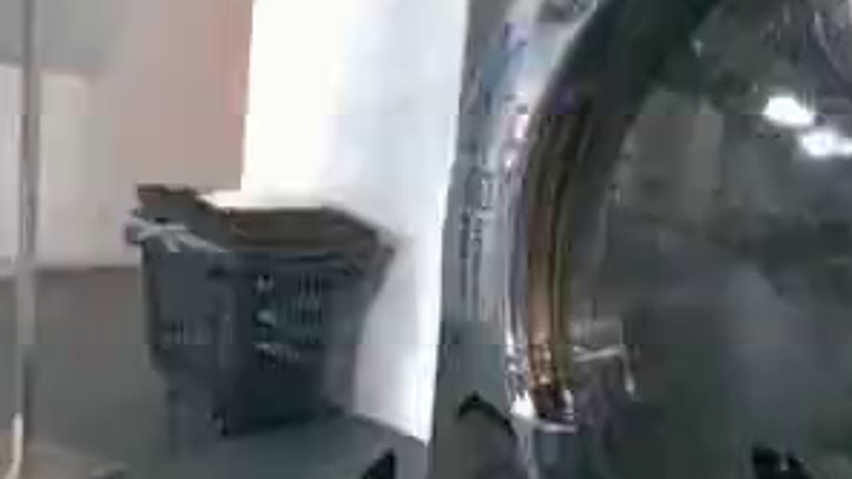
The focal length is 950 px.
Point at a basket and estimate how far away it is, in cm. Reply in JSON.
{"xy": [262, 273], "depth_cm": 167.0}
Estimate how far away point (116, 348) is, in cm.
224.9
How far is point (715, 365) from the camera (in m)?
0.57
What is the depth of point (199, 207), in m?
1.72
